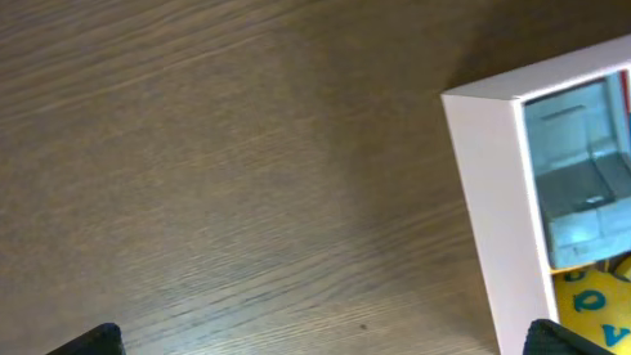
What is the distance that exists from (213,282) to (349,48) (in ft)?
0.562

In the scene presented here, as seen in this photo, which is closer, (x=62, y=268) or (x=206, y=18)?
(x=206, y=18)

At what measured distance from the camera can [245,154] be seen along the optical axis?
0.841 ft

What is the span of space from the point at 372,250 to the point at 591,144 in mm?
135

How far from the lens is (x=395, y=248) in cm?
26.2

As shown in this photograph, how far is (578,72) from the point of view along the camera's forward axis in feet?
0.509

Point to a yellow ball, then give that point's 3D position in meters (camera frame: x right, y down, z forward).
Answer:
(620,318), at (0.151, 0.070, 0.197)

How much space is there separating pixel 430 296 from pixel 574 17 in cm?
18.3

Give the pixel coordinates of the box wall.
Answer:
[491, 209]

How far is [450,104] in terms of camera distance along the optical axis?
0.227 metres

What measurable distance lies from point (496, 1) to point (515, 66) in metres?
0.036

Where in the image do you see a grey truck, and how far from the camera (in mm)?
(580, 184), 172 mm

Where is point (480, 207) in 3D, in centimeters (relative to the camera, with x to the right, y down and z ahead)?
(8.9, 1.6, 22.0)

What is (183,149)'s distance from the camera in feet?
0.848

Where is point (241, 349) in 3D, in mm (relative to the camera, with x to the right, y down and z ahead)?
(-51, 119, 286)

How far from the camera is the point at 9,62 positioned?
10.04 inches

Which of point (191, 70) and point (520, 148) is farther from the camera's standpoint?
point (191, 70)

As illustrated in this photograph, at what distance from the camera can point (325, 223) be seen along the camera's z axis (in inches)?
10.30

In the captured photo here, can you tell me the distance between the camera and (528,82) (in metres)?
0.168

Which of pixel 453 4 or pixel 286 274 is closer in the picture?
pixel 453 4
